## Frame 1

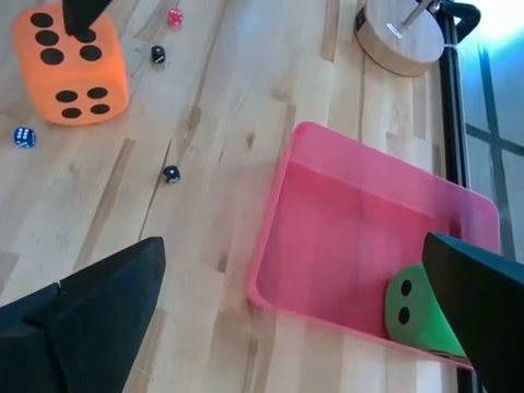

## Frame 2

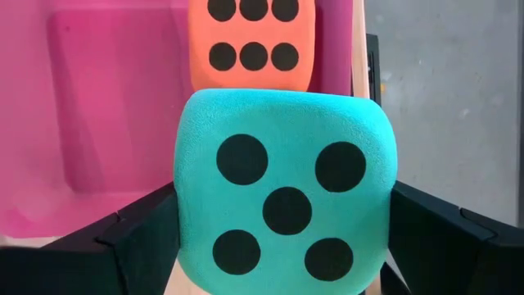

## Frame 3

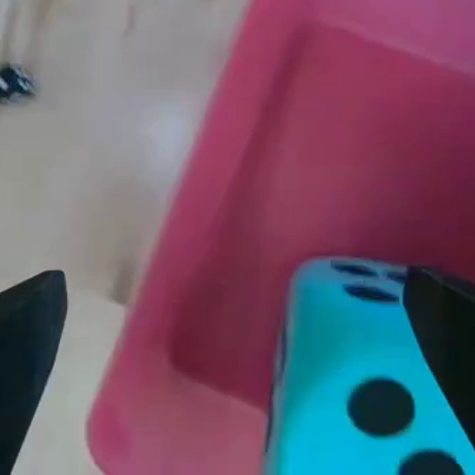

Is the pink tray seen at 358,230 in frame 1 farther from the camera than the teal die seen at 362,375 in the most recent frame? yes
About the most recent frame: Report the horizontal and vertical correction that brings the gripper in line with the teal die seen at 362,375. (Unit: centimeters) right by 3.1 and down by 2.6
